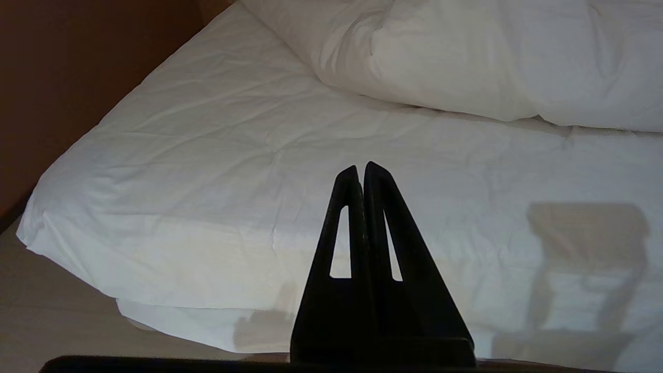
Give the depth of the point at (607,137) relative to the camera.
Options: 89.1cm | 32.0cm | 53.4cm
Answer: 53.4cm
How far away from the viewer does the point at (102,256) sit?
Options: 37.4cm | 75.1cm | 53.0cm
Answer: 53.0cm
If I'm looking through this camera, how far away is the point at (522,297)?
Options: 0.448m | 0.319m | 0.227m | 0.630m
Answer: 0.448m
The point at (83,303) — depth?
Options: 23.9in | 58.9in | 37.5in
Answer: 37.5in
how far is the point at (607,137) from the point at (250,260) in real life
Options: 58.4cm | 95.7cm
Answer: 58.4cm
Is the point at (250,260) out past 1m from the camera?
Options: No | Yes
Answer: No
